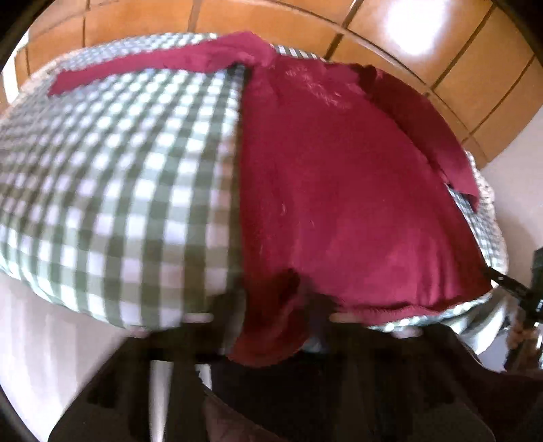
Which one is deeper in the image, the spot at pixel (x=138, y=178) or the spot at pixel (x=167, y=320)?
Looking at the spot at pixel (x=167, y=320) and the spot at pixel (x=138, y=178), the one further back is the spot at pixel (x=138, y=178).

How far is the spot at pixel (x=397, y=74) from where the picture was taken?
The distance between the camera and the spot at pixel (x=397, y=74) comes out to 0.445 meters.

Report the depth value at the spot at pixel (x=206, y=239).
From the viewpoint of this photo, the spot at pixel (x=206, y=239) is 0.135 meters away.

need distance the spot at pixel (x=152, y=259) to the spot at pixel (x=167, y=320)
The segment joining the spot at pixel (x=152, y=259) and the spot at pixel (x=167, y=320) has a length of 0.039 meters.

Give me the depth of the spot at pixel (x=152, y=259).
In this image, the depth of the spot at pixel (x=152, y=259) is roughly 0.117 meters.

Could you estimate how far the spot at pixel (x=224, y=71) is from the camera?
The spot at pixel (x=224, y=71) appears at a camera distance of 0.259 meters.

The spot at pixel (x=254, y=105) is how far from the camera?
The z-distance from the camera to the spot at pixel (x=254, y=105) is 0.204 meters.

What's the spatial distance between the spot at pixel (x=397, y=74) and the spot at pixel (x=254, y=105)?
As the crow flies, the spot at pixel (x=397, y=74) to the spot at pixel (x=254, y=105) is 0.617 meters.

